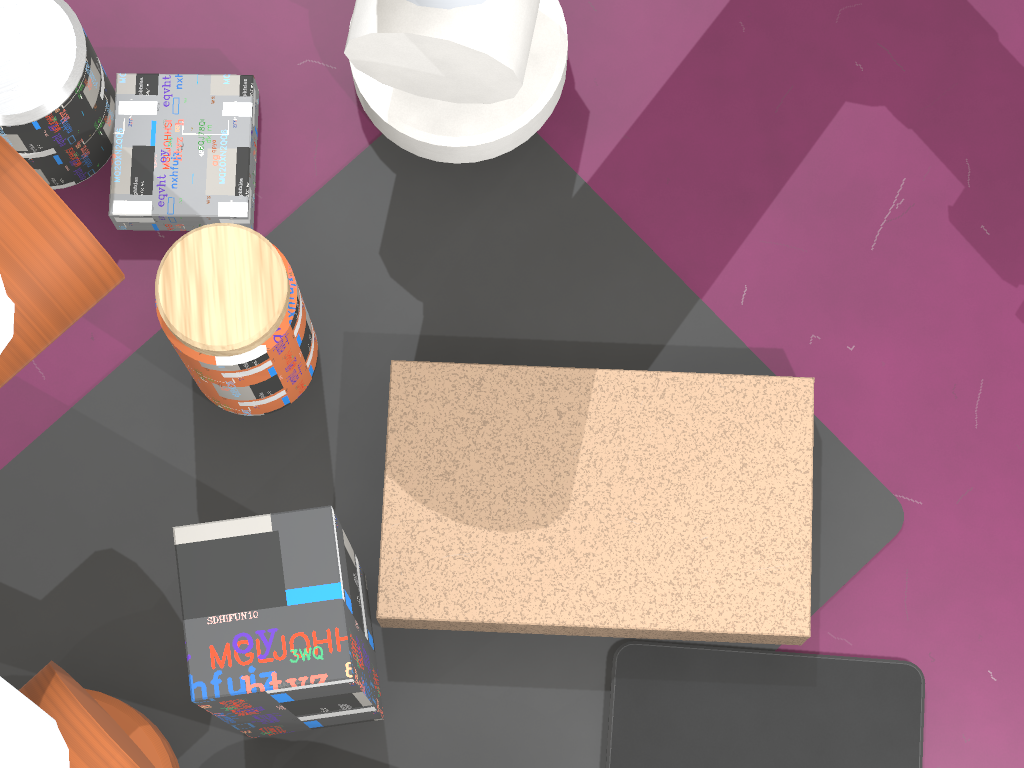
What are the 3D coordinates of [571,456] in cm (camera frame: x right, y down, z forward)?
(2.9, 3.6, 114.1)

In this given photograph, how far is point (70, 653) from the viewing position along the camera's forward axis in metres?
1.161

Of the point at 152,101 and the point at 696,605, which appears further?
the point at 152,101

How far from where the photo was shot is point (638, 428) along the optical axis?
45.04 inches

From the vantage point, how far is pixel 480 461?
3.743 ft

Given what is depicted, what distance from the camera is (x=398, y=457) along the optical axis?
114.2 centimetres

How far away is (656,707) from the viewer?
45.07 inches

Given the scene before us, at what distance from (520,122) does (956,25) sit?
0.244m

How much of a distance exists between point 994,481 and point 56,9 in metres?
0.524

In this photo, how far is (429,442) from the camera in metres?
1.143

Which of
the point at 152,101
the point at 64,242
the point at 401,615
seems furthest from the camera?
the point at 152,101

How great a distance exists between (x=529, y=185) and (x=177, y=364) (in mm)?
205

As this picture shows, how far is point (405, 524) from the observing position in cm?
113.4

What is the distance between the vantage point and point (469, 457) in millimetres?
1141

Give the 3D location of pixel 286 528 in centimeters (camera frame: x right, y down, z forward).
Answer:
(-9.3, 6.0, 95.9)

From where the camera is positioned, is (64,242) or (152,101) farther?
(152,101)

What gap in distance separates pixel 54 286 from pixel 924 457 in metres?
0.470
